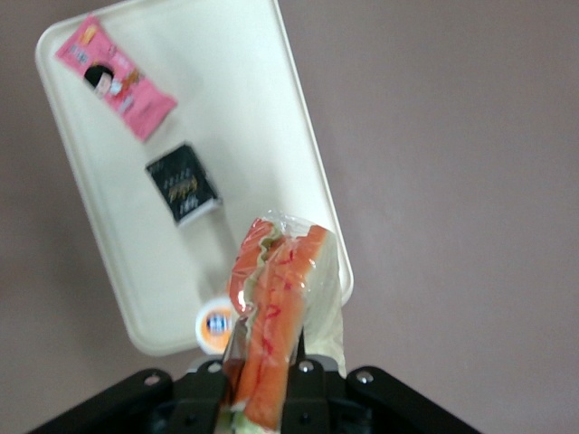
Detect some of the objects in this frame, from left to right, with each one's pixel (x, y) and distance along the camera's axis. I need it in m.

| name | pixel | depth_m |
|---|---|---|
| pink snack packet | [113, 77] | 0.343 |
| black small box | [186, 188] | 0.362 |
| white orange round container | [215, 319] | 0.321 |
| white plastic tray | [229, 67] | 0.375 |

